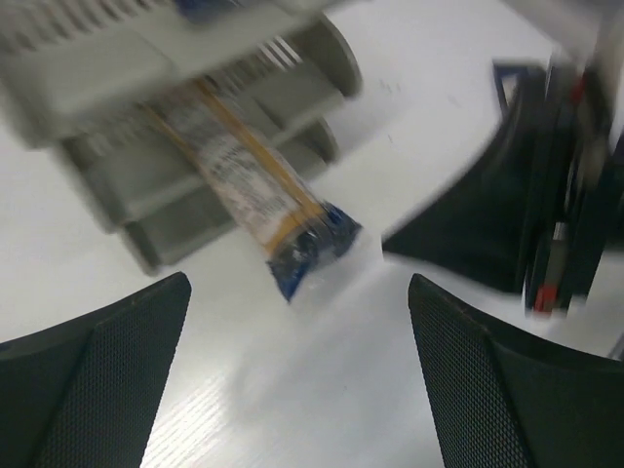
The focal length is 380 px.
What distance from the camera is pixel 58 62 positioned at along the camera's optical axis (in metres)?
0.194

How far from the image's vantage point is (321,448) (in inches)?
13.23

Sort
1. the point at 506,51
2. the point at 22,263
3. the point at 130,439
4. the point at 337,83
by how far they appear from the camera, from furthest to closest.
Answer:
1. the point at 506,51
2. the point at 22,263
3. the point at 337,83
4. the point at 130,439

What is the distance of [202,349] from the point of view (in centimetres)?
35.7

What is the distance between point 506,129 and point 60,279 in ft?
1.292

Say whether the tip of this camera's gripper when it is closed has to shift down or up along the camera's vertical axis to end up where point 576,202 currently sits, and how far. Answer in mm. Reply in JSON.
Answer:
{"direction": "up", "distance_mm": 30}

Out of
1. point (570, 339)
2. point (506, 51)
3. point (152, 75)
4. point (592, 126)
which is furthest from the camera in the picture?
point (506, 51)

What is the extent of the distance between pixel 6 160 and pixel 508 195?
48.6 cm

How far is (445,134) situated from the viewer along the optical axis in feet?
1.619

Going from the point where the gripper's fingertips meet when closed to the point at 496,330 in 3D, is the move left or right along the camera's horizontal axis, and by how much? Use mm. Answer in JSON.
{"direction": "right", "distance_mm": 50}

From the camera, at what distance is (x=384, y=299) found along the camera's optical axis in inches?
15.62

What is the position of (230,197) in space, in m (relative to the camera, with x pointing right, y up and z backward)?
(-0.056, 0.028, -0.263)

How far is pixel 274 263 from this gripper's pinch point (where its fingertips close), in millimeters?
100

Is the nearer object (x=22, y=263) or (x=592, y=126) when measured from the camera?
(x=592, y=126)

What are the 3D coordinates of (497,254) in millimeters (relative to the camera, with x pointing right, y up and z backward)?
(94, -9, -193)

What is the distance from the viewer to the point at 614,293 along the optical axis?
1.416ft

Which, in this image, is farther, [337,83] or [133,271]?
[133,271]

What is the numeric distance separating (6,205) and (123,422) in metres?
0.403

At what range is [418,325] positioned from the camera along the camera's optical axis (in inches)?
5.22

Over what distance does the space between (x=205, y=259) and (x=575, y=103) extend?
0.333 meters

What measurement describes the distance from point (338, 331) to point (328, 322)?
0.014 metres

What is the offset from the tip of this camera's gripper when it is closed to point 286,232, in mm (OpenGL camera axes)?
(-10, 20, -94)

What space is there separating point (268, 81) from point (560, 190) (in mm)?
267

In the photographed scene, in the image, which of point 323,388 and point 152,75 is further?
point 323,388

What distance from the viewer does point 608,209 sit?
0.136 meters

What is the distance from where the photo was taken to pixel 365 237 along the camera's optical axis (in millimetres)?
423

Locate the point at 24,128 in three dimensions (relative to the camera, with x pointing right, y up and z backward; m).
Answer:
(-0.130, 0.049, -0.171)
